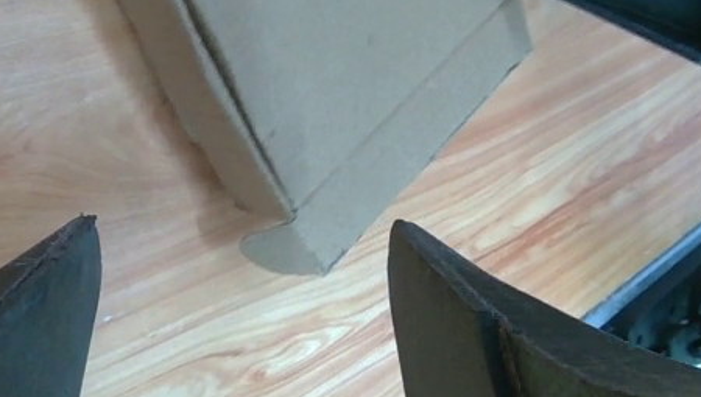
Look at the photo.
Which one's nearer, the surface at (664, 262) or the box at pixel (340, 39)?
the box at pixel (340, 39)

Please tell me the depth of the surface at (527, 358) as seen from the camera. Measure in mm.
84 mm

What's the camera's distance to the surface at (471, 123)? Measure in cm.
28.8 cm

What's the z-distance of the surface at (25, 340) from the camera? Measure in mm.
94 mm

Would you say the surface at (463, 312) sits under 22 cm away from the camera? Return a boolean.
true

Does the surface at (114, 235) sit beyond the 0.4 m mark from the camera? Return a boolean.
false

